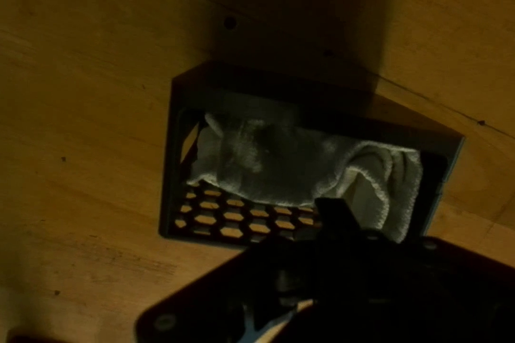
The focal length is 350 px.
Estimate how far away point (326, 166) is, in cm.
19.6
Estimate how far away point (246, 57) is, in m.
0.270
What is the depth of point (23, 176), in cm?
30.4
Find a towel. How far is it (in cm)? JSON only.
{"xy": [280, 165], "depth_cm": 20.6}
